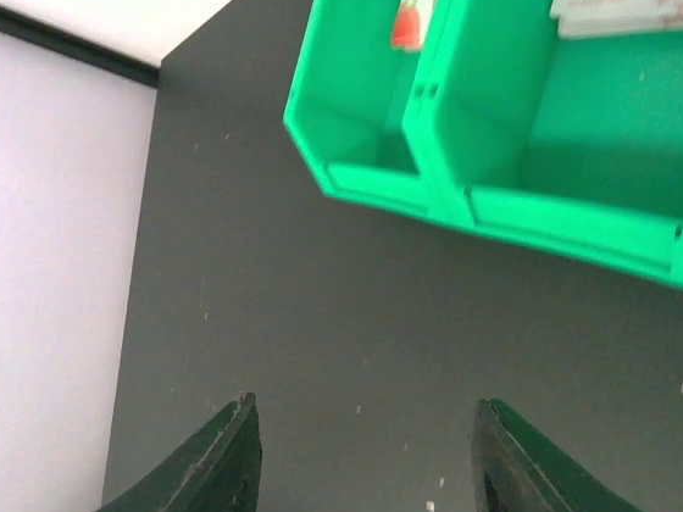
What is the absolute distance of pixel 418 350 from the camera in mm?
300

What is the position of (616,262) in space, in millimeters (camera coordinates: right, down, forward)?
(112, 3, 190)

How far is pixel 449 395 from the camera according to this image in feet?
0.915

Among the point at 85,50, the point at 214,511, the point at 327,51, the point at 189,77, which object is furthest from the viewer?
the point at 85,50

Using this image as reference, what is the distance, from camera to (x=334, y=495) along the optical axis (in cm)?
33.9

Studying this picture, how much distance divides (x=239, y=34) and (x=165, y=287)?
0.331 m

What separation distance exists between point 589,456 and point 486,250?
116mm

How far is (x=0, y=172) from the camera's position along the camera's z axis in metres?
0.692

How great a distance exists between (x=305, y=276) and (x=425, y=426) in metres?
0.164

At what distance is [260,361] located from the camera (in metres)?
0.436

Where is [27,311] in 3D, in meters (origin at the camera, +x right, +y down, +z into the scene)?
(-0.466, 0.082, 0.711)

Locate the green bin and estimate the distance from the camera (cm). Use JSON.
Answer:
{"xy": [539, 122], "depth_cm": 25.4}

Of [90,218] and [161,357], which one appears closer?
[161,357]

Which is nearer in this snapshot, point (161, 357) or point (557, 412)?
point (557, 412)

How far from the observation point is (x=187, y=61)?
690 millimetres

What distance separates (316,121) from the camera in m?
0.315

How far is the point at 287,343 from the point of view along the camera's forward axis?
1.340 feet

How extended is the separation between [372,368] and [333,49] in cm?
21.5
